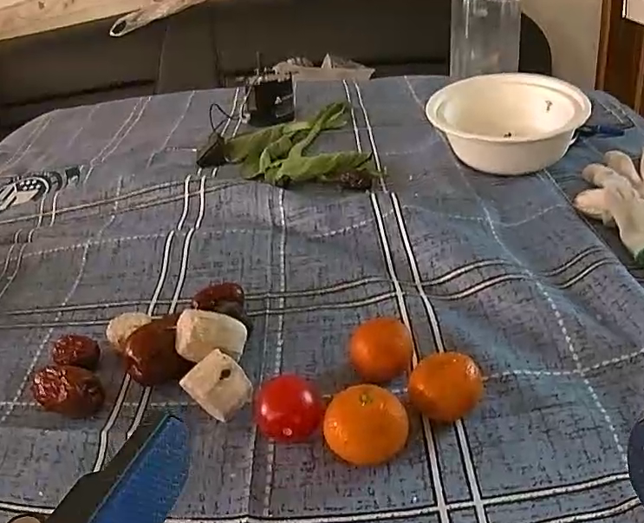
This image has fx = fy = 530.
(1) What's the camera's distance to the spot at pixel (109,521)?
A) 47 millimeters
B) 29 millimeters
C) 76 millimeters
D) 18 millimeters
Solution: C) 76 millimeters
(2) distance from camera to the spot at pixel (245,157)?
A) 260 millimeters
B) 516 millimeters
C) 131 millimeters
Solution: B) 516 millimeters
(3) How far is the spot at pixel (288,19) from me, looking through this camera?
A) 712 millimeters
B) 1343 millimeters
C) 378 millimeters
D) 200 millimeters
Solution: B) 1343 millimeters
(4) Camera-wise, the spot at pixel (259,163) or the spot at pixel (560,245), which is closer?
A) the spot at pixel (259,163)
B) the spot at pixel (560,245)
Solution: B) the spot at pixel (560,245)
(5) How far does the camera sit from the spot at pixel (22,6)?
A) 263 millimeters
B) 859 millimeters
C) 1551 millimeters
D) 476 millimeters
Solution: C) 1551 millimeters
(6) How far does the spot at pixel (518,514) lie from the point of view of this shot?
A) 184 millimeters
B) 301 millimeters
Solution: A) 184 millimeters
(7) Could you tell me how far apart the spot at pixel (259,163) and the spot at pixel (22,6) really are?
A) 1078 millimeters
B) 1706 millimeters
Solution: B) 1706 millimeters
